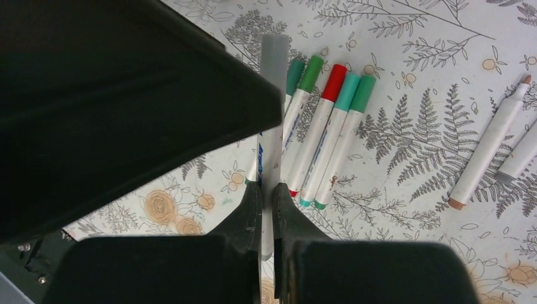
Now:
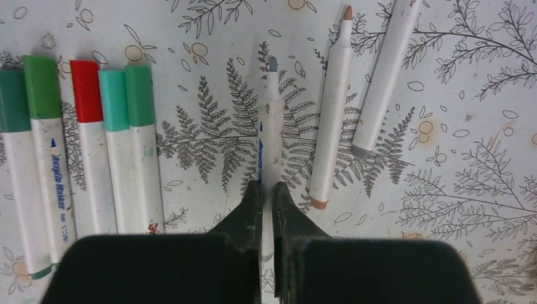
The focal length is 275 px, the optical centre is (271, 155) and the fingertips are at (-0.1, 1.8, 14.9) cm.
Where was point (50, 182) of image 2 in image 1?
[290, 128]
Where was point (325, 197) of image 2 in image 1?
[465, 201]
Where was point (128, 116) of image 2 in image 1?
[351, 103]
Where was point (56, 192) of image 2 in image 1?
[288, 136]
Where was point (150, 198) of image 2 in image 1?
[342, 160]
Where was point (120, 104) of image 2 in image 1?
[351, 94]
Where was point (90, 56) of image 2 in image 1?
[343, 64]
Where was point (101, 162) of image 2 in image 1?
[322, 126]
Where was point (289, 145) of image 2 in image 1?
[447, 157]
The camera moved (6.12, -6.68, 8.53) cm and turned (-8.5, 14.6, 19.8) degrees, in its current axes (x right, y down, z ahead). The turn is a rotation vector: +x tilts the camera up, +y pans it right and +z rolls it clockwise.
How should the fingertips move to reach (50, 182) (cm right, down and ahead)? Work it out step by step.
Match in image 1: (290, 128)
Lens distortion: small
Corrected for the turn = (290, 128) rotated by (8.5, -14.6, -19.8) degrees = (202, 93)
Disparity in x = 202 - 50 = 152 px
Pixels from centre = 202 - 271 = -69 px
Depth = (focal length * move right - pixels from centre * move ahead) / disparity = (275 * 6.12 - (-69) * 8.53) / 152 = (1683 - (-588.57)) / 152 = 2271.57 / 152 = 14.9 cm
Right of the camera: about -12.2 cm
Down from the camera: about 1.5 cm
From the fingertips = (right, down, depth) - fingertips = (-12.2, 1.5, 14.9) - (-0.1, 1.8, 14.9) = (-12.1, -0.3, 0.0) cm
Between the fingers? no
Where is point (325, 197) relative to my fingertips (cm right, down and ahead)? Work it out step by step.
Match in image 1: (465, 201)
Lens distortion: small
Corrected for the turn = (465, 201) rotated by (8.5, -14.6, -19.8) degrees = (373, 109)
Disparity in y = 109 - 197 = -88 px
Pixels from centre = 109 - 155 = -46 px
Depth = (focal length * move down - pixels from centre * move ahead) / disparity = (275 * (-6.68) - (-46) * 8.53) / (-88) = (-1837 - (-392.38)) / (-88) = -1444.62 / (-88) = 16.4 cm
Right of the camera = (x - centre x) * depth / focal length = (325 - 271) * 16.4 / 275 = 3.2 cm
Down from the camera = (y - centre y) * depth / focal length = (197 - 155) * 16.4 / 275 = 2.5 cm
From the fingertips = (right, down, depth) - fingertips = (3.2, 2.5, 16.4) - (-0.1, 1.8, 14.9) = (3.3, 0.7, 1.5) cm
Between the fingers? maybe
